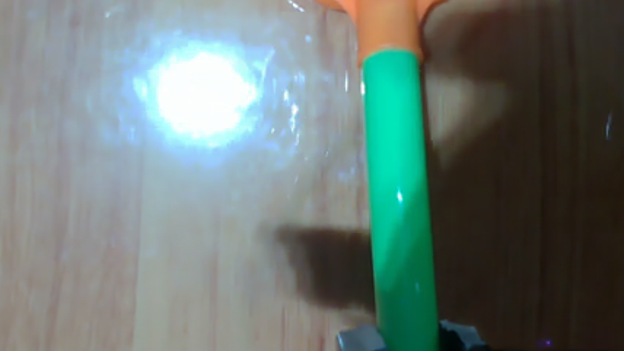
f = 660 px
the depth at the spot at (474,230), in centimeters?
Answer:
28.3
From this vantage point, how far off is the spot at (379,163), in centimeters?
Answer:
19.5
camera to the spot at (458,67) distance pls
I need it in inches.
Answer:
10.8
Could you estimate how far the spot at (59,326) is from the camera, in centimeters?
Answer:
28.7
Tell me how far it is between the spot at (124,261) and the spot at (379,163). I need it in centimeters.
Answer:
14.1
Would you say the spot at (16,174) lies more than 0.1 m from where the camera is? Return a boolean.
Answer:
true
